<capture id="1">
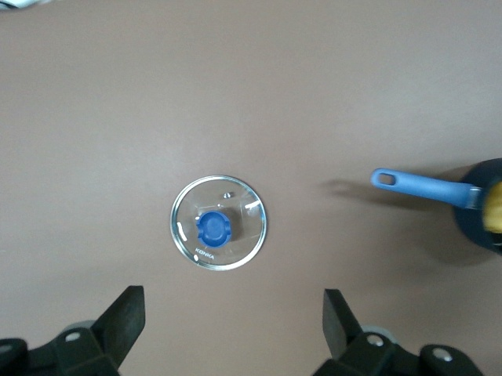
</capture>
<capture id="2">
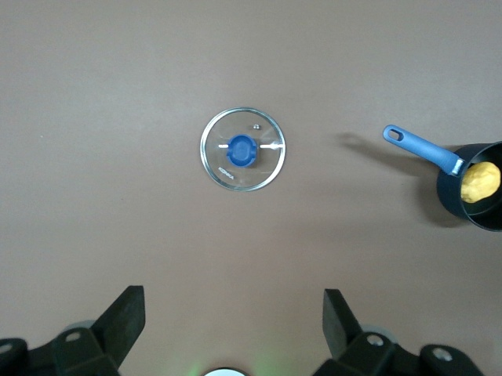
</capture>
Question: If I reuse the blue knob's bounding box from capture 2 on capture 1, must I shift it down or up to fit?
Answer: Down

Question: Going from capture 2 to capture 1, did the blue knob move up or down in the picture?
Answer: Down

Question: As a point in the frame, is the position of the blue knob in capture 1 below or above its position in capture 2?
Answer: Below

